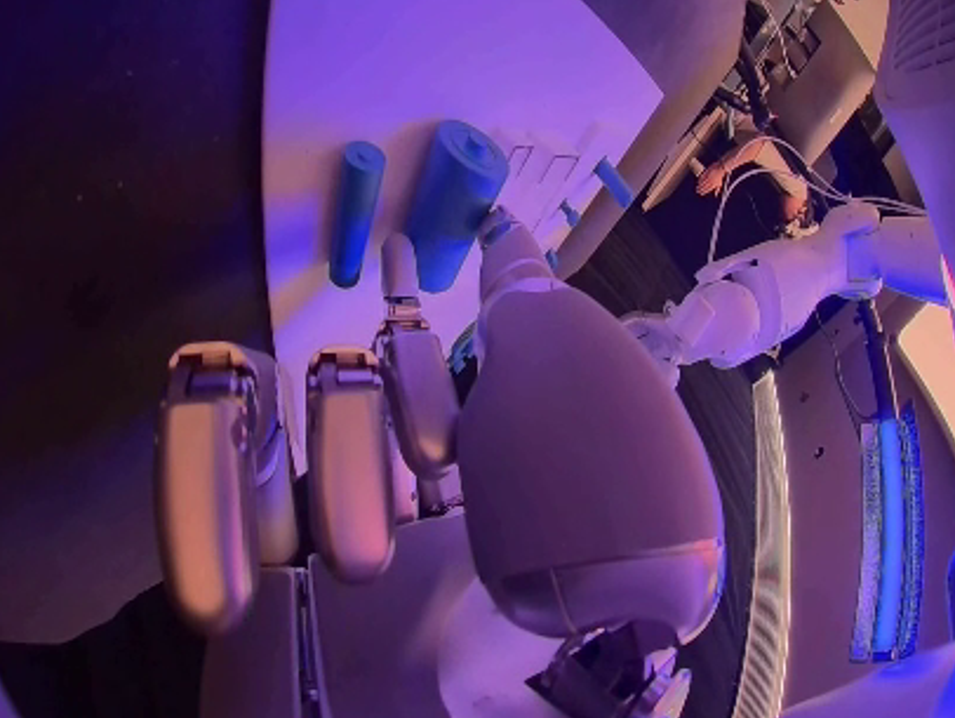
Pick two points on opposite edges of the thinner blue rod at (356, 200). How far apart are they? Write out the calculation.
True size ~ 4.9 cm
Edge pixels: (344, 289), (365, 142)
Apparent size = sqrt((365 - 344)**2 + (289 - 142)**2) = 148 px
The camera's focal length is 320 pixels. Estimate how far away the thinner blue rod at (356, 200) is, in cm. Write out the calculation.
Distance = focal length * true size / apparent size = 320 * 4.9 / 148 = 10.6 cm
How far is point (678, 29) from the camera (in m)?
0.194
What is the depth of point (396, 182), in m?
0.125
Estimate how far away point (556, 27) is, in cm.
11.7
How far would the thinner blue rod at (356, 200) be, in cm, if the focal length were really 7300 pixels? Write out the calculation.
Distance = focal length * true size / apparent size = 7300 * 4.9 / 148 = 241.7 cm
